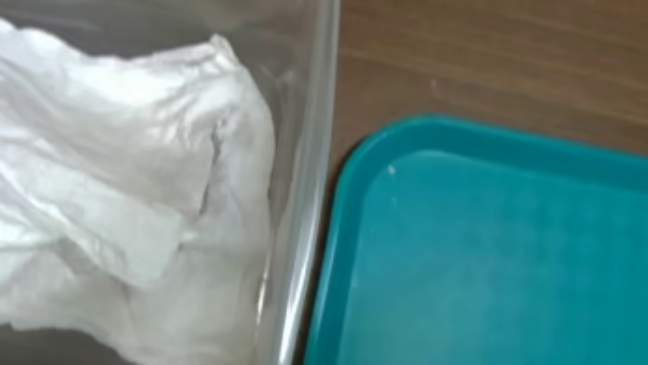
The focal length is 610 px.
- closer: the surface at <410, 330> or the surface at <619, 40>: The surface at <410, 330>.
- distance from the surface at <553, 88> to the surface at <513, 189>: 0.062 meters.
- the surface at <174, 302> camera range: 0.268 meters.
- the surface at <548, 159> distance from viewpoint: 0.304 meters.
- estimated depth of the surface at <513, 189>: 0.307 meters.
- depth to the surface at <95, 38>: 0.298 meters.
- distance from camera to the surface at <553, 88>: 0.324 meters.
